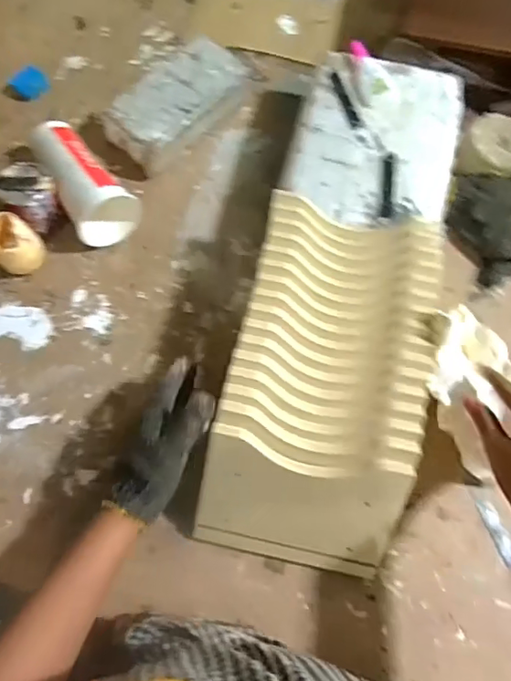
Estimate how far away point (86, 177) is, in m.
0.660
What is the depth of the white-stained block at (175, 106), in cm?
77.4
